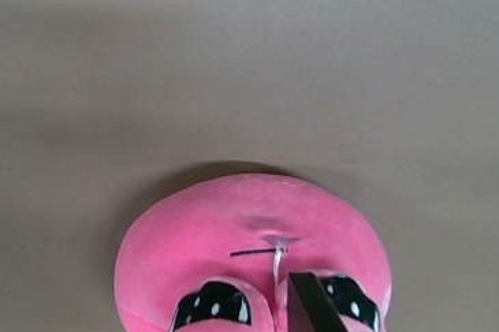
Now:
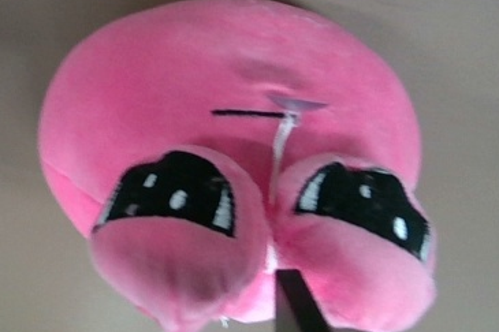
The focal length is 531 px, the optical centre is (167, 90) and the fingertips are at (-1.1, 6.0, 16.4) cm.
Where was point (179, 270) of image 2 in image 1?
out of view
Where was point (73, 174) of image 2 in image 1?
[144, 313]
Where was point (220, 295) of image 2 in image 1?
out of view
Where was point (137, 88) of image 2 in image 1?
[179, 246]
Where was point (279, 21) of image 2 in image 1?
[266, 187]
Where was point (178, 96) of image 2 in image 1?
[207, 247]
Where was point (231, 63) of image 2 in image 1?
[238, 220]
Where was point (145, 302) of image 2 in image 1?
out of view
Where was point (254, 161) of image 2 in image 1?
[261, 281]
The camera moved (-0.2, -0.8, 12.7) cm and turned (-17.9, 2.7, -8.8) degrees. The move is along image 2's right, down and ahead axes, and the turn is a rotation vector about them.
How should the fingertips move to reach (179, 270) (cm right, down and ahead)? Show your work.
In image 1: out of view, so can't triangulate
Depth ≈ 14.9 cm
Right of the camera = (x − centre x) × depth / focal length = (179 − 167) × 14.9 / 531 = 0.3 cm
Down from the camera = (y − centre y) × depth / focal length = (270 − 90) × 14.9 / 531 = 5.1 cm
From the fingertips = (right, down, depth) − fingertips = (0.3, 5.1, 14.9) − (-1.1, 6.0, 16.4) = (1.4, -0.9, -1.5) cm
Between the fingers? maybe
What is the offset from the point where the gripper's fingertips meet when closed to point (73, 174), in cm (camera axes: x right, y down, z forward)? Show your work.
In image 1: (144, 313)
Lens distortion: too large to triangulate
Depth ≈ 22.6 cm
Right of the camera = (x − centre x) × depth / focal length = (73 − 167) × 22.6 / 531 = -4.0 cm
Down from the camera = (y − centre y) × depth / focal length = (174 − 90) × 22.6 / 531 = 3.6 cm
From the fingertips = (right, down, depth) − fingertips = (-4.0, 3.6, 22.6) − (-1.1, 6.0, 16.4) = (-2.9, -2.4, 6.2) cm
Between the fingers? no
